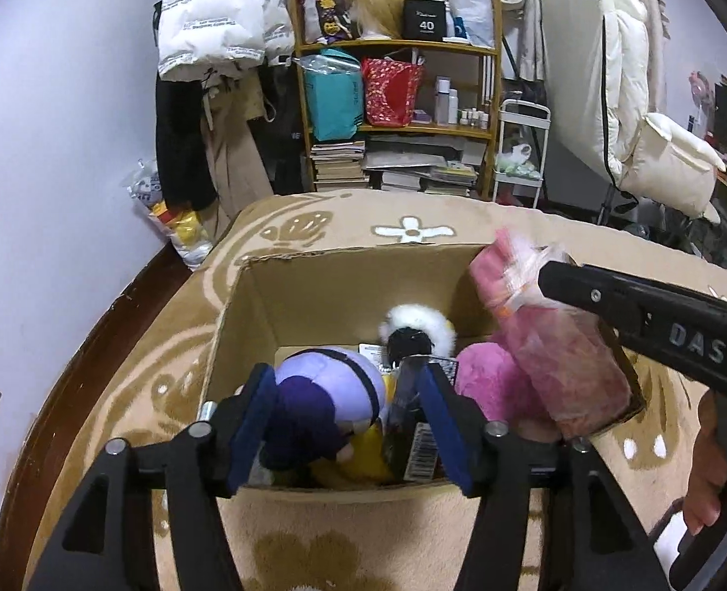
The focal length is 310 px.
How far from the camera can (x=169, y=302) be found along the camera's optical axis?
35.4 centimetres

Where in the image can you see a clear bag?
[565, 359]

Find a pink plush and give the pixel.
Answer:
(486, 379)

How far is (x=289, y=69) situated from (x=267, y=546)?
4.186 feet

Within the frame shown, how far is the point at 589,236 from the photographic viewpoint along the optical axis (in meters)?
0.442

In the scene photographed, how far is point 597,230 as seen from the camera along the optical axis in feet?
1.522

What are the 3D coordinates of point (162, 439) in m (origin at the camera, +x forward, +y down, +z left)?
(0.210, 0.132, 0.180)

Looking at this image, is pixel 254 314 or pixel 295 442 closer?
pixel 295 442

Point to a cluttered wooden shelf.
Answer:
[397,47]

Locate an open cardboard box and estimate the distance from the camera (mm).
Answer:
(352,257), 204 mm

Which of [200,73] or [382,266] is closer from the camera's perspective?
[382,266]

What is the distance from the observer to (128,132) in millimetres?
726

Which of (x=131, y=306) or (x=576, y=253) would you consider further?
(x=131, y=306)

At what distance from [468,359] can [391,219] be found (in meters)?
0.328

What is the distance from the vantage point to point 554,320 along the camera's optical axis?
5.48 inches

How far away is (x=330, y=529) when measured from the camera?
16.9cm

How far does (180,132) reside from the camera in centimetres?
72.9

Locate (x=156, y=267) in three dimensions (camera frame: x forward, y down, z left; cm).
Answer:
(104.0, -11.3, 84.3)

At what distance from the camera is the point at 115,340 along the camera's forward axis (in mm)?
834

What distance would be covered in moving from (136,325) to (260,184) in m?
0.720

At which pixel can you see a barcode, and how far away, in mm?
(423, 455), 133 mm

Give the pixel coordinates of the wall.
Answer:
[55, 166]

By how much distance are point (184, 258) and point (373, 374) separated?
1.153 metres
